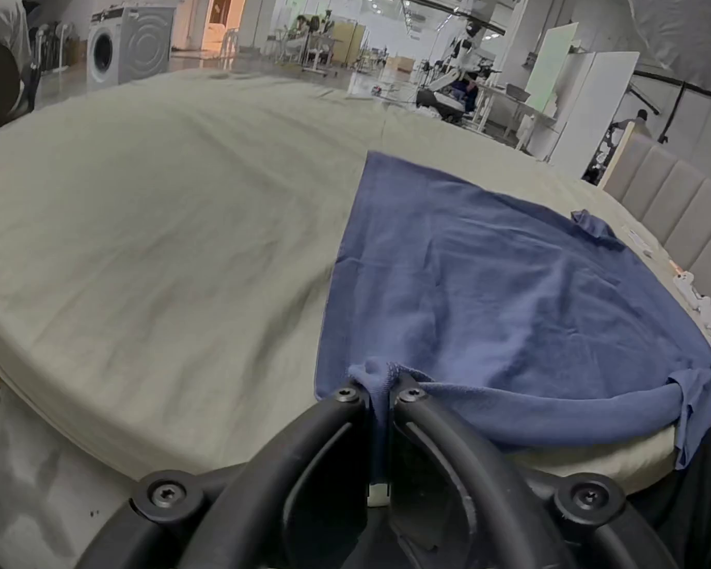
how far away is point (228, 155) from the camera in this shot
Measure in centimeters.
Close to 34.5 centimeters.
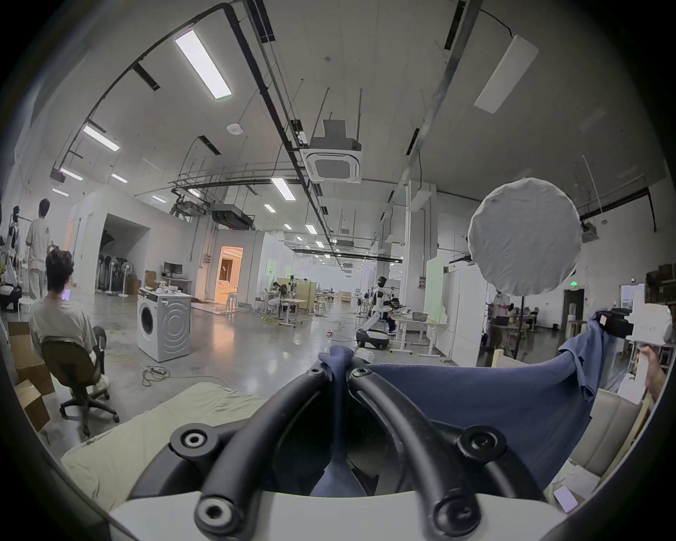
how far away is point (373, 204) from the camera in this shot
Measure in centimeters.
Close to 810.1 centimeters.
